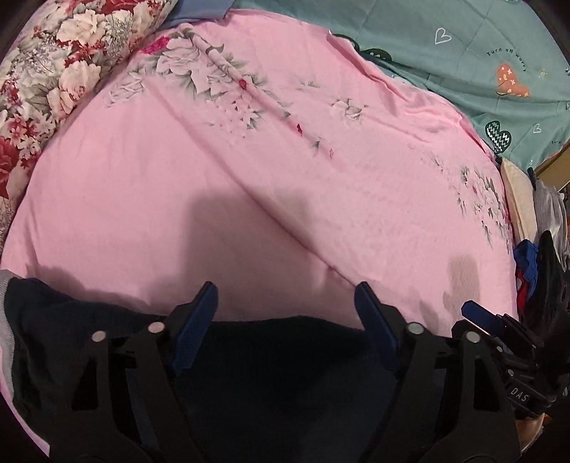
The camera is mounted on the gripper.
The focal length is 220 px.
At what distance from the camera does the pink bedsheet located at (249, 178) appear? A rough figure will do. It's 18cm away.
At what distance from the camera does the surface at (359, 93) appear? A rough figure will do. It's 28cm away.
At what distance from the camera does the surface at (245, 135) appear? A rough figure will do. It's 20cm away.
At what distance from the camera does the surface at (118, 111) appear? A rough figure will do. It's 17cm away.
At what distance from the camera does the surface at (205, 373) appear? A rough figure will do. It's 10cm away.
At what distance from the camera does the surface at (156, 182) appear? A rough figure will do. It's 16cm away.
